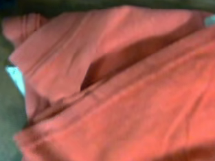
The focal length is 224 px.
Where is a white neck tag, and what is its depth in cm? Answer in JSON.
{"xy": [15, 78], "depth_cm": 17.8}
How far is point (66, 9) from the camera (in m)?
0.176
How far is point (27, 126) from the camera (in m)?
0.179
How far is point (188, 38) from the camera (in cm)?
16.6
